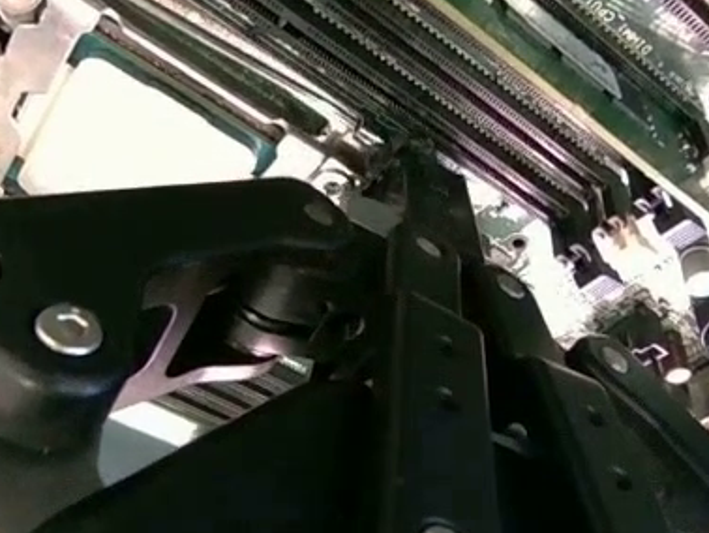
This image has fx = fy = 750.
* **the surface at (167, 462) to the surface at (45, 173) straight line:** 4.2 inches.
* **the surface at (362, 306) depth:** 4.4 inches.
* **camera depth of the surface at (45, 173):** 6.2 inches.
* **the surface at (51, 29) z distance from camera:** 5.3 inches.
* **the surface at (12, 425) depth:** 2.9 inches.
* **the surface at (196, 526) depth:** 2.6 inches.
